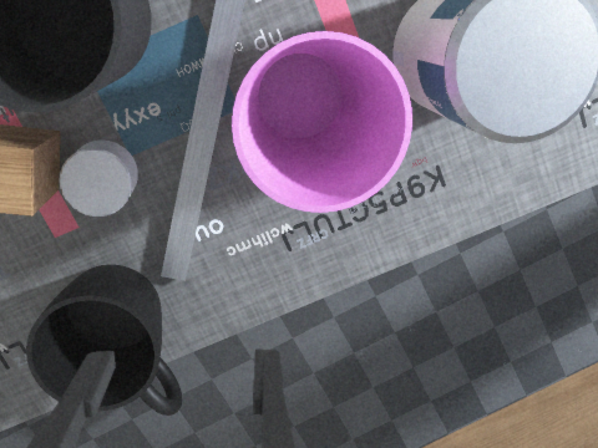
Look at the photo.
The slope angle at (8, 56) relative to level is 90 deg.
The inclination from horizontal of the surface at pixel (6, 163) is 0 deg.
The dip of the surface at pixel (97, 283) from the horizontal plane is 85 deg.
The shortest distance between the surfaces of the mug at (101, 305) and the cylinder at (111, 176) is 3.7 centimetres.
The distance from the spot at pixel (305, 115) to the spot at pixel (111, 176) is 12.1 centimetres.
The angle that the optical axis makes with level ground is 71 deg.
